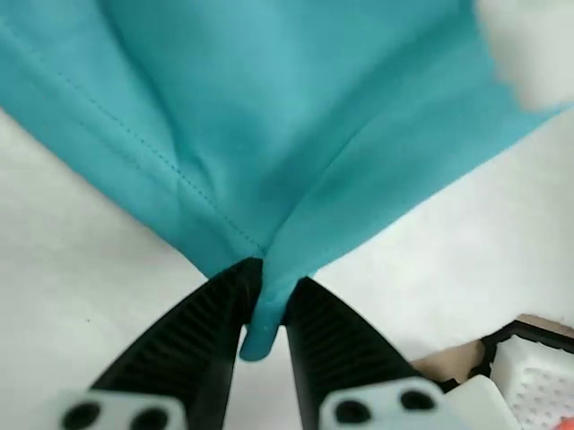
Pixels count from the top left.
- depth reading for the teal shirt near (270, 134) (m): 0.134
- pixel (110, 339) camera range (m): 0.171
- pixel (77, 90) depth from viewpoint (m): 0.121
